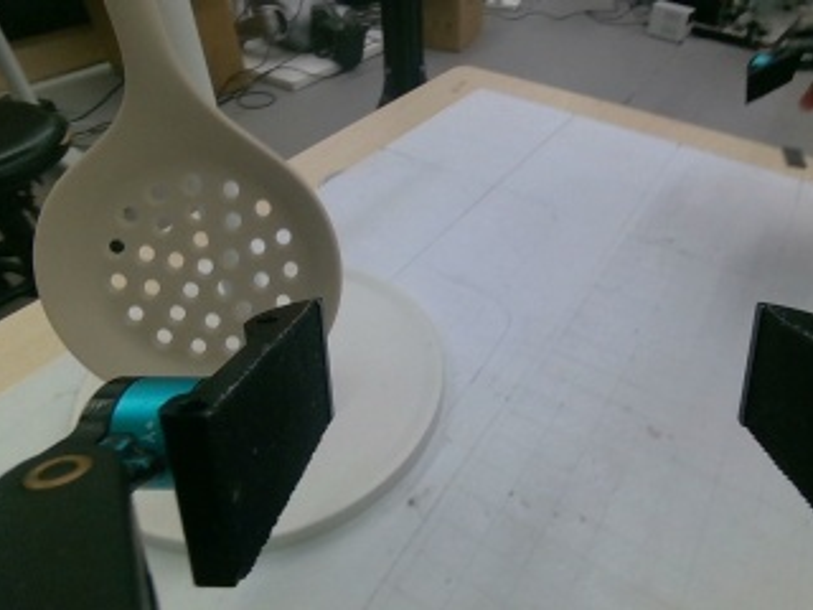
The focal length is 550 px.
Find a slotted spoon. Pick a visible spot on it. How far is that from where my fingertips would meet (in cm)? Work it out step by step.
Where the fingertips would meet: at (530, 341), depth ≈ 11.4 cm
Slotted spoon: at (184, 240), depth ≈ 21.0 cm
Ahead = object depth - fingertip depth = 21.0 - 11.4 = 9.6 cm
Right of the fingertips ≈ -12.4 cm
Down from the fingertips ≈ -3.2 cm
Total distance = √(ahead² + right² + down²) = √(9.6² + (-12.4)² + (-3.2)²) = 16.0 cm
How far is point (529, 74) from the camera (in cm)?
240.1
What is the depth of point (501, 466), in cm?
30.5
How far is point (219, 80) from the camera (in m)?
2.110
